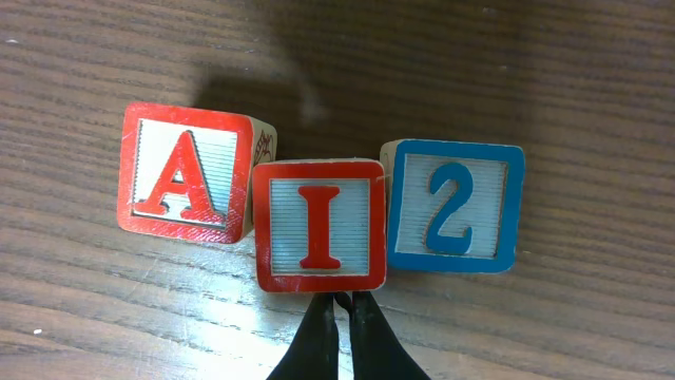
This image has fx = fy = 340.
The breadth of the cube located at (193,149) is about 3 cm.
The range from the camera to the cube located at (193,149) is 8 cm.
